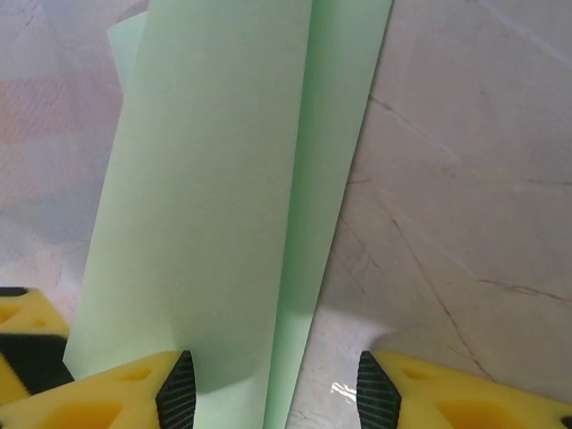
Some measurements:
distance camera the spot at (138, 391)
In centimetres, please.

7.1

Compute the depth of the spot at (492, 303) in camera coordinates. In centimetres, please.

7.1

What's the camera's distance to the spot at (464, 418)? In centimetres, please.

7.2

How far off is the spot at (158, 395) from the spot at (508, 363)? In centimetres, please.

5.7

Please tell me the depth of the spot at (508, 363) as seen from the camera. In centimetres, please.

7.2

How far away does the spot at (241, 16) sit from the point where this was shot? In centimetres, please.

7.8

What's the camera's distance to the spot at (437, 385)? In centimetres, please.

7.4

